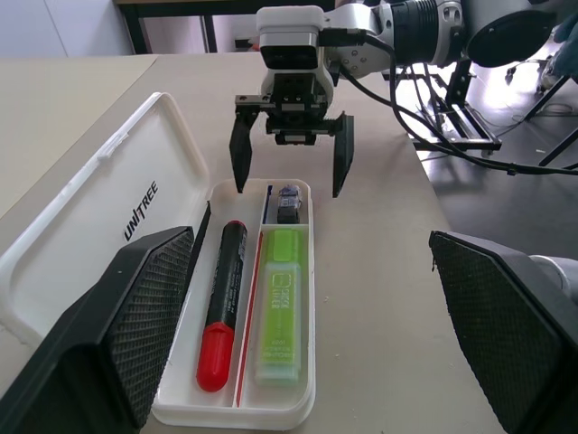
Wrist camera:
Grasp planning: width of the green highlighter at x=280, y=339? 2.3 centimetres
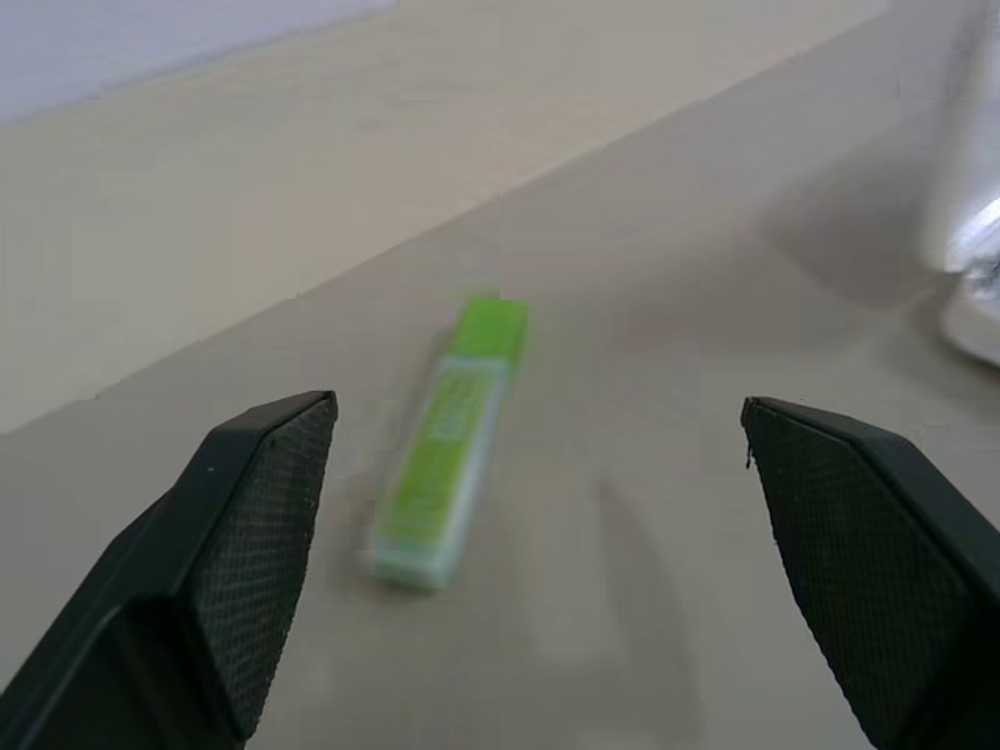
Grasp planning: width of the light green highlighter at x=417, y=538? 2.1 centimetres
